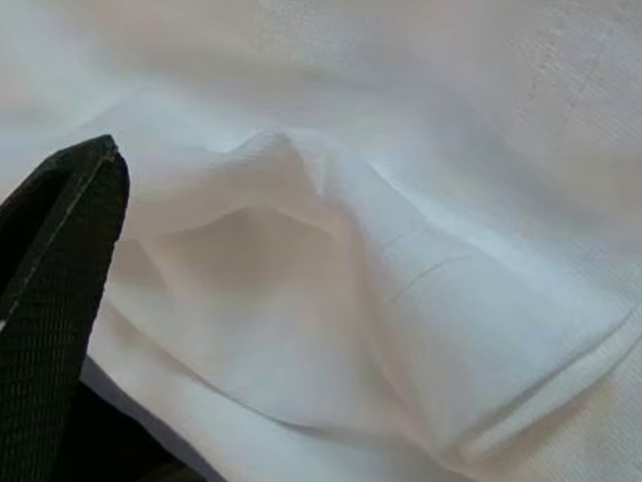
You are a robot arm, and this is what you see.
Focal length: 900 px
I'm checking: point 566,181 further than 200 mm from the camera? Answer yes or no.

No.

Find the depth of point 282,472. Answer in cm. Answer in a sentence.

The camera is separated from point 282,472 by 16.8 cm.

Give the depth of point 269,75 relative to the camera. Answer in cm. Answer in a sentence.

Point 269,75 lies at roughly 14.9 cm from the camera.

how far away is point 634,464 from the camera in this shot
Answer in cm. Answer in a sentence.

In camera coordinates, point 634,464 has a depth of 11.7 cm.

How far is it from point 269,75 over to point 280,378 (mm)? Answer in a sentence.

The actual distance between point 269,75 and point 280,378 is close to 57 mm.

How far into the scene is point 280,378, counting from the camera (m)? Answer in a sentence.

The distance between the lens and point 280,378 is 0.170 m.

